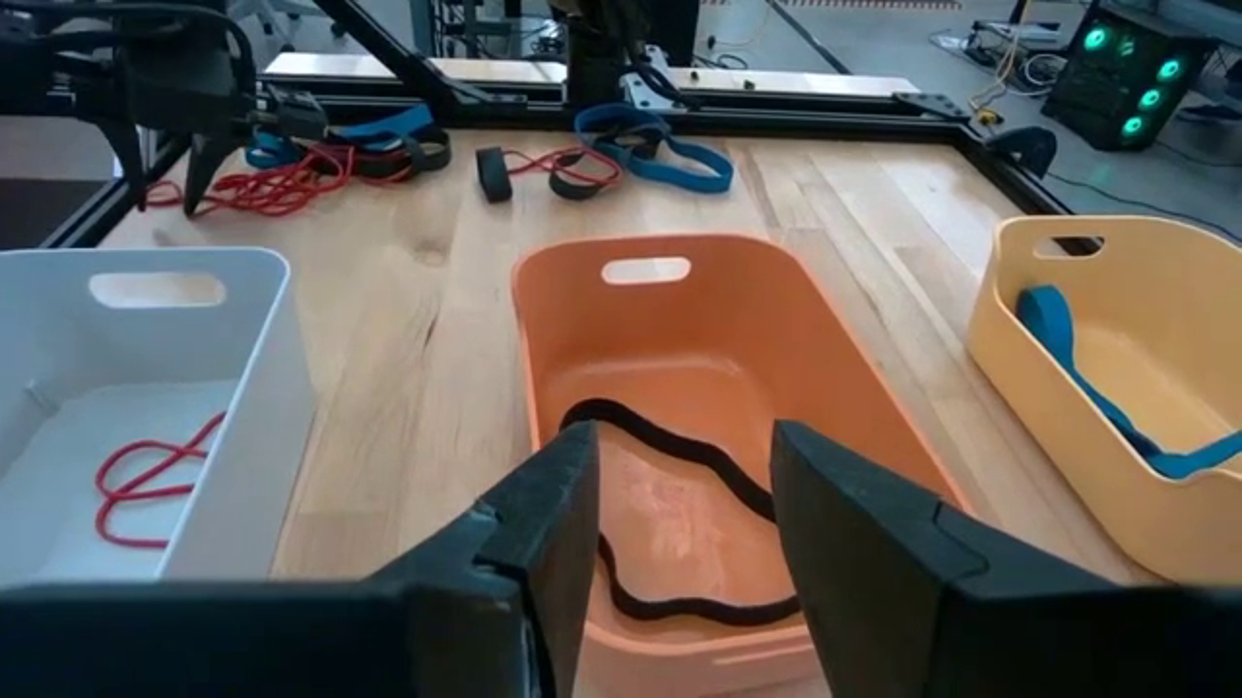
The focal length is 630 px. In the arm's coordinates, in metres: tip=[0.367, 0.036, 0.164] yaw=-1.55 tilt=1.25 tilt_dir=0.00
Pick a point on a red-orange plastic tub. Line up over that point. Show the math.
Red-orange plastic tub: pixel (719, 390)
Where the gripper would land: below the picture
Error right in the picture ≈ 0.053 m
Error up in the picture ≈ 0.184 m
Picture right, in the arm's axes = (cos(yaw), sin(yaw)) = (cos(-1.55), sin(-1.55)) = (0.021, -1.000)
Picture up, in the arm's axes = (-sin(yaw), cos(yaw)) = (1.000, 0.021)
Move = error right × picture right + error up × picture up = 0.053 × (0.021, -1.000) + 0.184 × (1.000, 0.021) = (0.185, -0.049) m
Target = tip + move = (0.367, 0.036) + (0.185, -0.049) = (0.552, -0.013) m
Length of the move = √(0.185² + (-0.049)²) = 0.191 m
Lined up before moving (within 0.02 m)? 0.191 ≥ 0.02, so no
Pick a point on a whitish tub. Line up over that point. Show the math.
Whitish tub: pixel (136, 390)
Where the gripper would land: below the picture
Error right in the picture ≈ -0.251 m
Error up in the picture ≈ 0.162 m
Picture right, in the arm's axes = (cos(yaw), sin(yaw)) = (cos(-1.55), sin(-1.55)) = (0.021, -1.000)
Picture up, in the arm's axes = (-sin(yaw), cos(yaw)) = (1.000, 0.021)
Move = error right × picture right + error up × picture up = -0.251 × (0.021, -1.000) + 0.162 × (1.000, 0.021) = (0.157, 0.254) m
Target = tip + move = (0.367, 0.036) + (0.157, 0.254) = (0.524, 0.290) m
Length of the move = √(0.157² + 0.254²) = 0.299 m
Lined up before moving (within 0.02 m)? 0.299 ≥ 0.02, so no
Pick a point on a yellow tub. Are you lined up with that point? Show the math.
Yellow tub: pixel (1116, 369)
Where the gripper would land: below the picture
Error right in the picture ≈ 0.306 m
Error up in the picture ≈ 0.221 m
Picture right, in the arm's axes = (cos(yaw), sin(yaw)) = (cos(-1.55), sin(-1.55)) = (0.021, -1.000)
Picture up, in the arm's axes = (-sin(yaw), cos(yaw)) = (1.000, 0.021)
Move = error right × picture right + error up × picture up = 0.306 × (0.021, -1.000) + 0.221 × (1.000, 0.021) = (0.227, -0.301) m
Target = tip + move = (0.367, 0.036) + (0.227, -0.301) = (0.594, -0.265) m
Length of the move = √(0.227² + (-0.301)²) = 0.377 m
Lined up (within 0.02 m)? 0.377 ≥ 0.02, so no
